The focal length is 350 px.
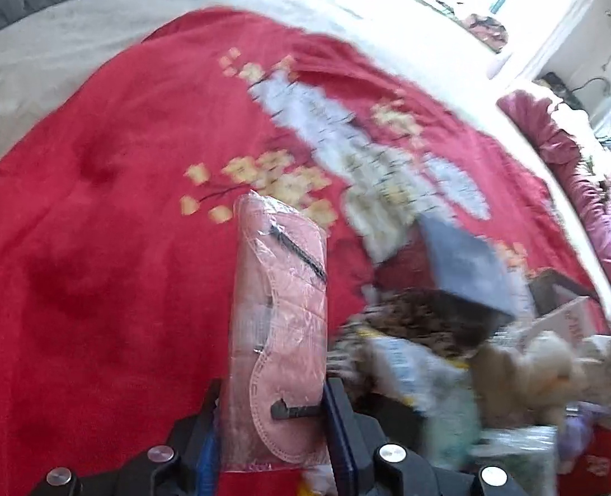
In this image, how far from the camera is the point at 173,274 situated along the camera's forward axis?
17.2 cm

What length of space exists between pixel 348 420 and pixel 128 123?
9.83 inches

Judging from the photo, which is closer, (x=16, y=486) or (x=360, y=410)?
(x=16, y=486)

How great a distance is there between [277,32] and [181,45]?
19.4 cm

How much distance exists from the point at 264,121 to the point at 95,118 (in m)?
0.153

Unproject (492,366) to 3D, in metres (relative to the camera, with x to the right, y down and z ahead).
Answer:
(0.126, 0.073, 0.195)

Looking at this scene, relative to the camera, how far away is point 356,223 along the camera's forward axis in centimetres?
27.8

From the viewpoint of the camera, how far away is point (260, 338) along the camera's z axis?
0.327 feet

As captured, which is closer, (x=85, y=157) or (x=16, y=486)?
(x=16, y=486)

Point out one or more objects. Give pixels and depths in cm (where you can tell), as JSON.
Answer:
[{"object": "red floral blanket", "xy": [69, 256], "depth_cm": 14.8}, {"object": "clear bag", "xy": [279, 312]}, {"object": "cream plush toy", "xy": [534, 368], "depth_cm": 16.3}]

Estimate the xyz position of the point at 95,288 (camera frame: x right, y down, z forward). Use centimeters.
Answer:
(-10.4, 1.7, 14.7)

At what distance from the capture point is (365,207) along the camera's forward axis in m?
0.296

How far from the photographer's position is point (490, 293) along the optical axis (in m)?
0.196

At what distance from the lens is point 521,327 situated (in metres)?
0.296

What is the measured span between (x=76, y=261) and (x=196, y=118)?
0.544 feet

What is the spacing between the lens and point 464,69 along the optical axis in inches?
53.65

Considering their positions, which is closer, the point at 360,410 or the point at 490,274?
the point at 360,410

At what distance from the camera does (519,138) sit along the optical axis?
924 millimetres
